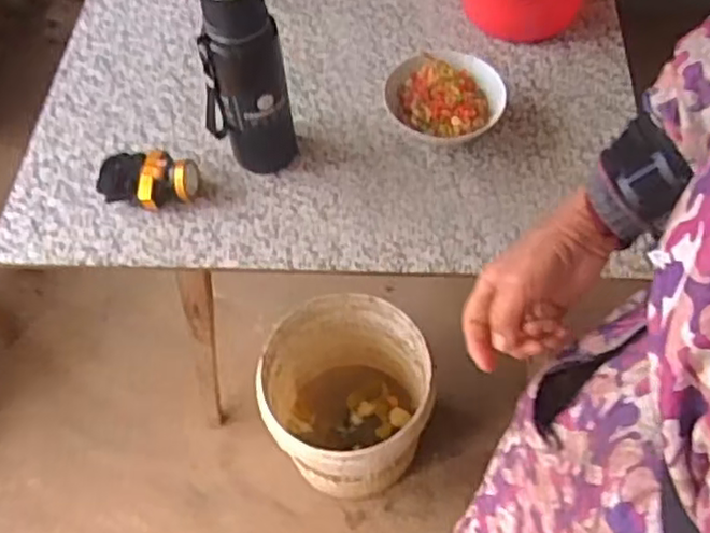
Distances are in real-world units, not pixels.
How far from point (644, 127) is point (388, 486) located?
950 millimetres

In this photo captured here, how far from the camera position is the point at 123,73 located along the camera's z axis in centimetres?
102.9

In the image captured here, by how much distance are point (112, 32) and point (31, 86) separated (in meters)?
0.946

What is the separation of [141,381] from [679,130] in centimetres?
123.7

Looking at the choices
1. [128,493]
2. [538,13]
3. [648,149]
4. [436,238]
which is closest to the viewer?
[648,149]

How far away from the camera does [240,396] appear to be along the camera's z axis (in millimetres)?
1443

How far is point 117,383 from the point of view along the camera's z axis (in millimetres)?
1478

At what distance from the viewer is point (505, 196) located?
89.5 cm

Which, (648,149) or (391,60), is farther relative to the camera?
(391,60)

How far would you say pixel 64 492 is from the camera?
137.7cm

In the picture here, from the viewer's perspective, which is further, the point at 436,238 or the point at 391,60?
the point at 391,60

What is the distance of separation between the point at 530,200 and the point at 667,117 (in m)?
0.415

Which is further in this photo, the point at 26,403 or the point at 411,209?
the point at 26,403

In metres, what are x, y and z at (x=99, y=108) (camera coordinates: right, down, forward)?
(-0.339, -0.211, 0.995)

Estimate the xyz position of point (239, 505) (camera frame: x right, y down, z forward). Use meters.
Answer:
(-0.208, 0.431, 1.353)

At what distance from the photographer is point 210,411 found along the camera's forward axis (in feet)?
4.718

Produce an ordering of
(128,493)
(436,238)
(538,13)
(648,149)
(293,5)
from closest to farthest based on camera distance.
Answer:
(648,149) < (436,238) < (538,13) < (293,5) < (128,493)

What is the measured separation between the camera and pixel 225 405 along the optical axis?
143.6cm

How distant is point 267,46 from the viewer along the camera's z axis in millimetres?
782

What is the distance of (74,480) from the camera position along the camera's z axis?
4.555 ft

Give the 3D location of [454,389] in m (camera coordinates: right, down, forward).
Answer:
(0.195, 0.239, 1.436)

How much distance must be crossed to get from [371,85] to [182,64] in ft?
0.877

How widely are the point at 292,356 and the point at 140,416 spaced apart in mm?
352
